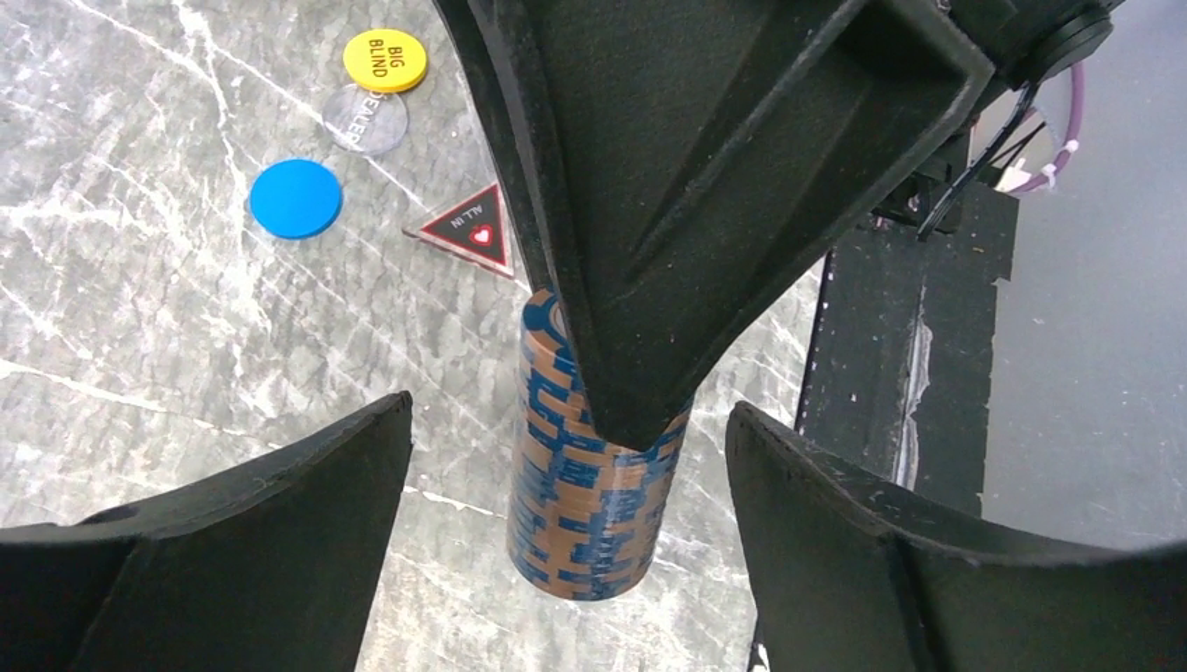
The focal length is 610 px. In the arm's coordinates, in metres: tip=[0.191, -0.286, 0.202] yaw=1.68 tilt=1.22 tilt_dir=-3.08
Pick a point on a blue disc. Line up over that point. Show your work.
Blue disc: at (294, 202)
Where the gripper would land: (567, 410)
Offset right in the image ~ -0.149 m
Offset up in the image ~ 0.156 m
Image right, in the arm's axes = (cos(yaw), sin(yaw)) = (cos(1.68), sin(1.68)) = (-0.109, 0.994)
Image up, in the arm's axes = (-sin(yaw), cos(yaw)) = (-0.994, -0.109)
Move = offset right * image right + offset up * image up = -0.149 * (-0.109, 0.994) + 0.156 * (-0.994, -0.109) = (-0.139, -0.165) m
Goal = tip + move = (0.191, -0.286) + (-0.139, -0.165) = (0.052, -0.451) m
Distance to move = sqrt((-0.139)**2 + (-0.165)**2) = 0.216 m
Lined up to begin with (within 0.02 m)? 0.216 >= 0.02, so no
